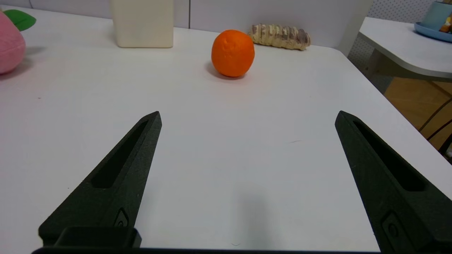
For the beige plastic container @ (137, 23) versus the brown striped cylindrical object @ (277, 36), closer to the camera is the beige plastic container.
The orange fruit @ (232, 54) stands 69mm high.
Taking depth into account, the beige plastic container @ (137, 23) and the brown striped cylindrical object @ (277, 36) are 310mm apart.
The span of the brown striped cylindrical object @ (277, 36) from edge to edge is 52mm.
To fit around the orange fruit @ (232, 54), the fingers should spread 71mm.
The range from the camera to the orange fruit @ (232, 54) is 367mm.
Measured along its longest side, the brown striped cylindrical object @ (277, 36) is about 149mm.
